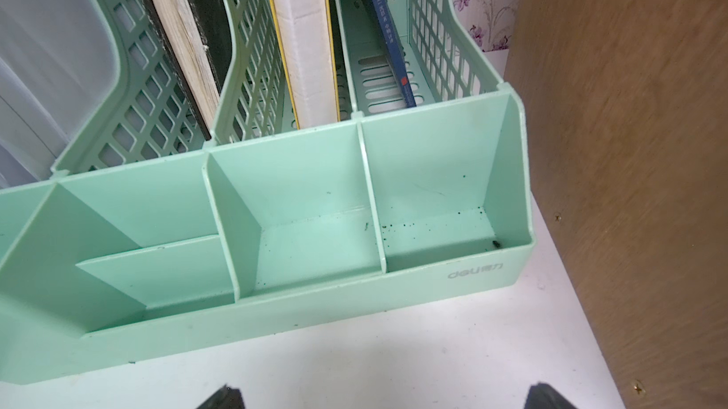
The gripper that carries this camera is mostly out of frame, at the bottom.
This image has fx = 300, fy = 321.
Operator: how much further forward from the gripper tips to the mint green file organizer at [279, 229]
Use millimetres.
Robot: About 117mm.
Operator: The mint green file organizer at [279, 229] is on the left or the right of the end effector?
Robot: For the mint green file organizer at [279, 229], it's left.
